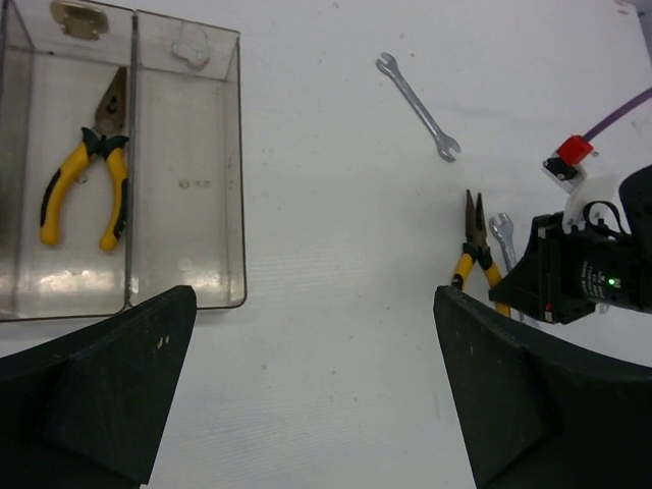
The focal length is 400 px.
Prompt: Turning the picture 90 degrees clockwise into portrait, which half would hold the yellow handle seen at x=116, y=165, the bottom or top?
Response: top

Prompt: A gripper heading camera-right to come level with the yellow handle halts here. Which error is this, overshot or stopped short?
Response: overshot

